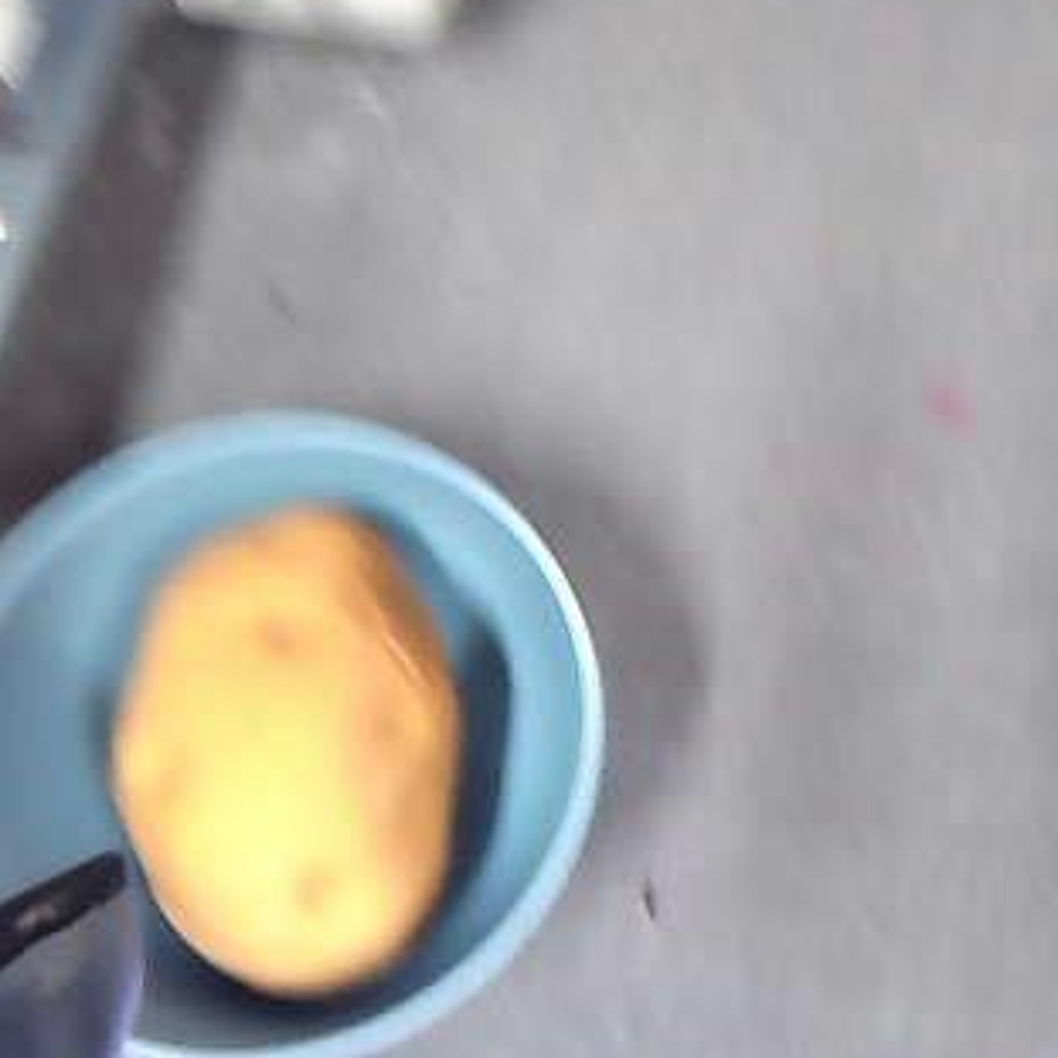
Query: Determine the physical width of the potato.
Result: 0.06 meters
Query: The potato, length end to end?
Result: 0.09 meters
